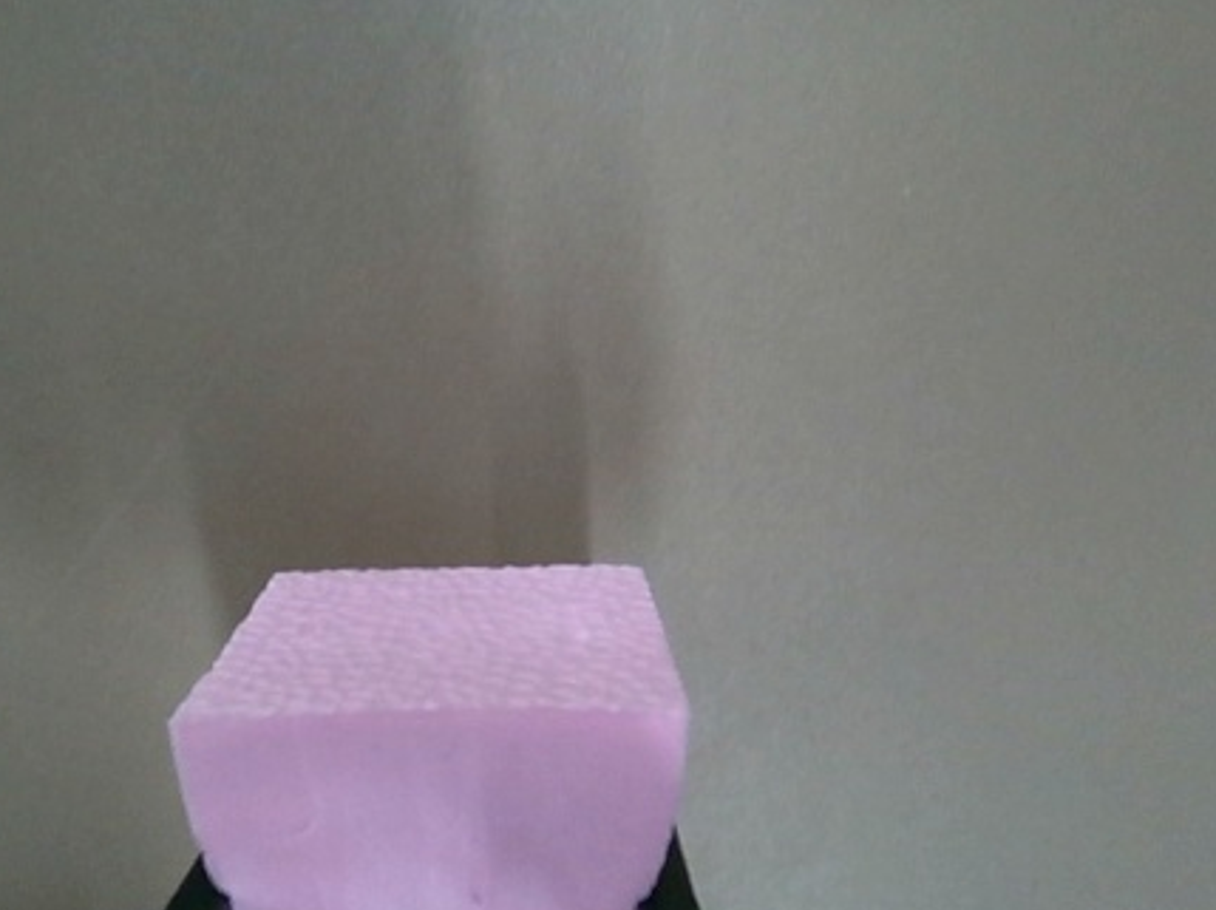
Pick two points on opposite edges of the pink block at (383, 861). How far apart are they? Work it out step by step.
Actual span ≈ 5.2 cm
Edge pixels: (205, 861), (661, 861)
Span in pixels = 661 − 205 = 456 px
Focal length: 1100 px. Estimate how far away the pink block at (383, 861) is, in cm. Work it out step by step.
Depth = focal length × actual span ÷ span in pixels = 1100 × 5.2 ÷ 456 = 12.5 cm
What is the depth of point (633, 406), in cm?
20.7
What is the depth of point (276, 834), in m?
0.123
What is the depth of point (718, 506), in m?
0.210
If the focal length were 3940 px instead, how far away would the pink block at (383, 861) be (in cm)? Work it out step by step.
Depth = focal length × actual span ÷ span in pixels = 3940 × 5.2 ÷ 456 = 44.9 cm
